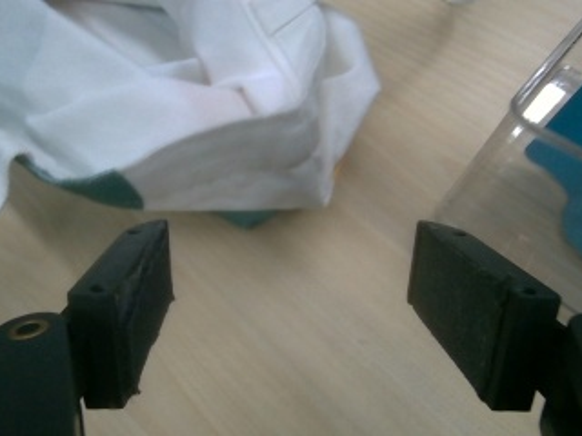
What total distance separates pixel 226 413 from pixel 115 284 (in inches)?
4.65

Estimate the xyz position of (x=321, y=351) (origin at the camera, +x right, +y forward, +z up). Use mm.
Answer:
(13, 177, -59)

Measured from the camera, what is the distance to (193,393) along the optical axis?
16.4cm

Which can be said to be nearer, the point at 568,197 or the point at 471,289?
the point at 471,289

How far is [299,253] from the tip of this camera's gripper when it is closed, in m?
0.086

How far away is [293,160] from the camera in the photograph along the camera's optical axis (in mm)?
149

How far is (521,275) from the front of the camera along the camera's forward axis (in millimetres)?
76

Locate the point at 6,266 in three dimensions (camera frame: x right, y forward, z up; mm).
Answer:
(-143, 185, -24)

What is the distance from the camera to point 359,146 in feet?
0.758

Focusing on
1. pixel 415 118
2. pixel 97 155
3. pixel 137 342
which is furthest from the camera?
pixel 415 118

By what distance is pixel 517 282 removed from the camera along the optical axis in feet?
0.240

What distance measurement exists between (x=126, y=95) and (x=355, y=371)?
0.162 m

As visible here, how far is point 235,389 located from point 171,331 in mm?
38

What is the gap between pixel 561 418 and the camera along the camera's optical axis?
0.066 m

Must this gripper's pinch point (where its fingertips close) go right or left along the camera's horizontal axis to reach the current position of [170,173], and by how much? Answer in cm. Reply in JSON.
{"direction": "left", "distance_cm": 4.5}

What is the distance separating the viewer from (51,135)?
0.185m

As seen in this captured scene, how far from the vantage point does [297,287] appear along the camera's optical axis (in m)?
0.189

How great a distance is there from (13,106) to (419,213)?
8.62 inches

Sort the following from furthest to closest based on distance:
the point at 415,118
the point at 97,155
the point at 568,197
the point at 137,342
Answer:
1. the point at 415,118
2. the point at 568,197
3. the point at 97,155
4. the point at 137,342

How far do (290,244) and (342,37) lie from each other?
0.108 m

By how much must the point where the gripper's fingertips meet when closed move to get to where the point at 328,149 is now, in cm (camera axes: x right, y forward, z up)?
(1.8, 6.5, 3.7)

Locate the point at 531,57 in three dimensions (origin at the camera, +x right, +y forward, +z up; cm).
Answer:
(15.8, 27.5, 10.6)

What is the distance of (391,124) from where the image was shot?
24.0cm

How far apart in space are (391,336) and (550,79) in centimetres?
20.2

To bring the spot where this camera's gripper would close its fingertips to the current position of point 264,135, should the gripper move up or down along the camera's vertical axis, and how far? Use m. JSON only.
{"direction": "up", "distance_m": 0.036}

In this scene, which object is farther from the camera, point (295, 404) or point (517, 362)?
point (295, 404)

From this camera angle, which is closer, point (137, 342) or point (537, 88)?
point (137, 342)
